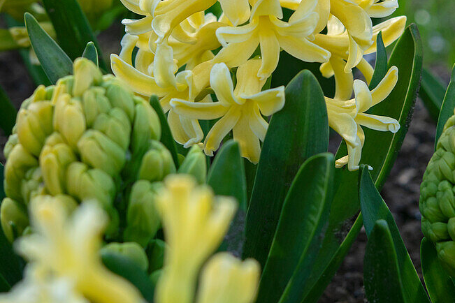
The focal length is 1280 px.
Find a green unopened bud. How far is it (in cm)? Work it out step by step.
Position in the image: (142, 213)
Endpoints: (139, 244), (145, 181)
Size in the image = sqrt((145 - 139)**2 + (244 - 181)**2) = 63 px
Physical size ~ 1.7 cm
Distance from the camera = focal length * physical size / size in the image = 1280 * 1.7 / 63 = 34.5 cm
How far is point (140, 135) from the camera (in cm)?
34.2
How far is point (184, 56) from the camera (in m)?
0.402
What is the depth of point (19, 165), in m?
0.345
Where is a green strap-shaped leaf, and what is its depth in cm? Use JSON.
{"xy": [372, 157], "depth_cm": 41.2}
